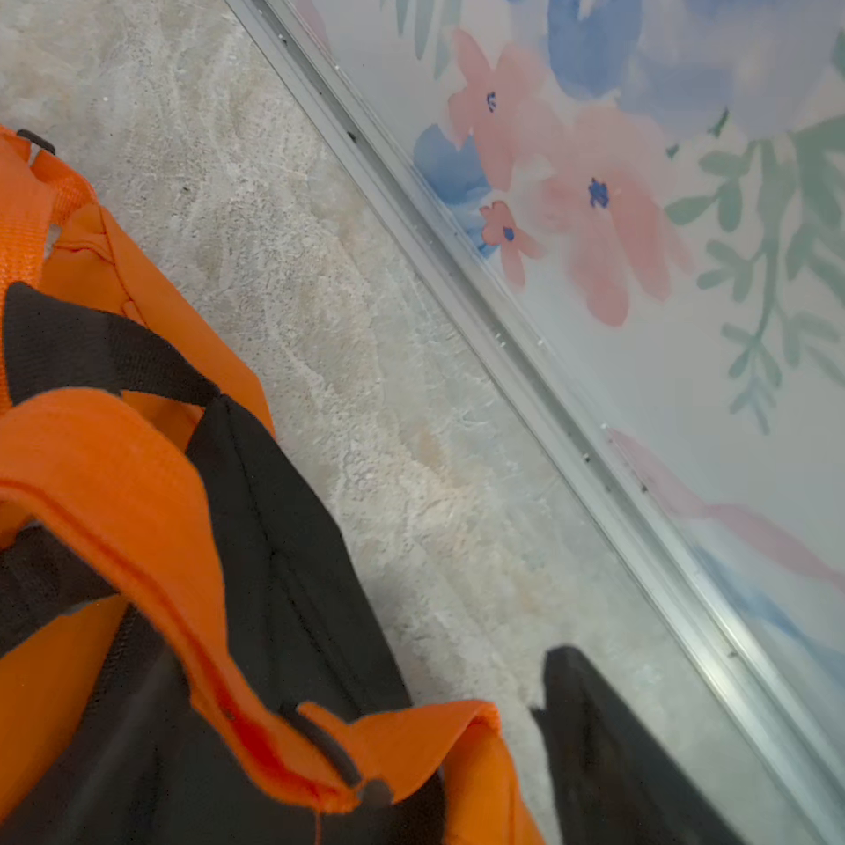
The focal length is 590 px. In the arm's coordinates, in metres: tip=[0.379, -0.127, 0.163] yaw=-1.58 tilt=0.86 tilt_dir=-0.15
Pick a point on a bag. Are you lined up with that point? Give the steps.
Bag: at (202, 726)
Going straight down, the gripper lands at: (323, 641)
Error right in the image ≈ -0.026 m
Error up in the image ≈ -0.004 m
Image right, in the arm's axes = (cos(yaw), sin(yaw)) = (cos(-1.58), sin(-1.58)) = (-0.009, -1.000)
Image up, in the arm's axes = (-sin(yaw), cos(yaw)) = (1.000, -0.009)
Move = error right × image right + error up × image up = -0.026 × (-0.009, -1.000) + (-0.004) × (1.000, -0.009) = (-0.004, 0.026) m
Goal = tip + move = (0.379, -0.127) + (-0.004, 0.026) = (0.375, -0.101) m
Length of the move = √((-0.004)² + 0.026²) = 0.026 m
Lined up (within 0.02 m)? 0.026 ≥ 0.02, so no
